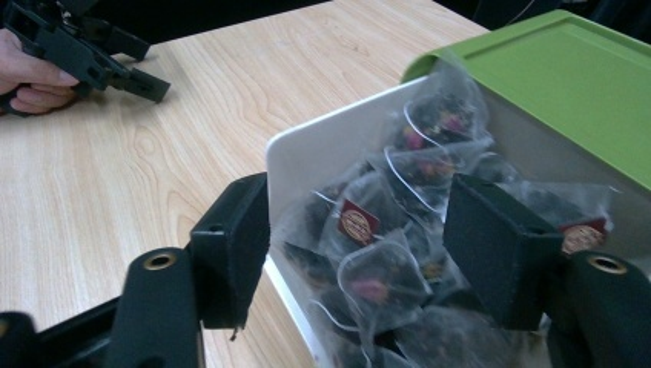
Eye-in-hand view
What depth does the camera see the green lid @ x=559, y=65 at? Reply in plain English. The camera sees the green lid @ x=559, y=65 at a depth of 186 millimeters.
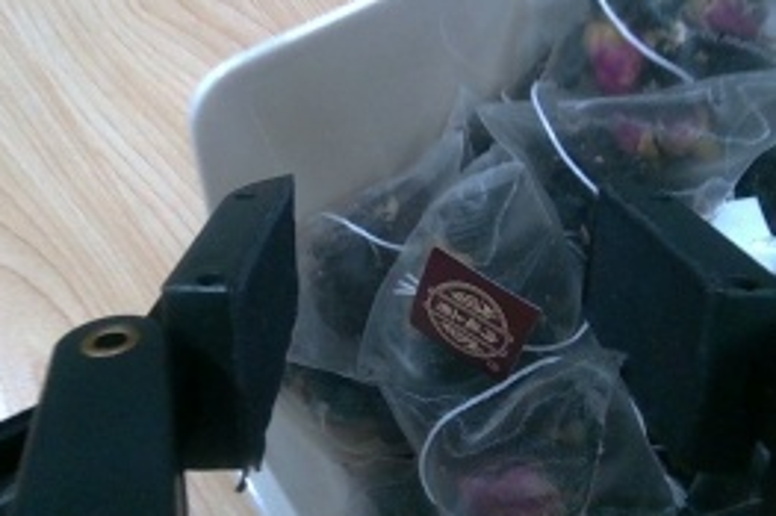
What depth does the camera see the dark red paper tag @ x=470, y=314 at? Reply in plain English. The camera sees the dark red paper tag @ x=470, y=314 at a depth of 106 millimeters.
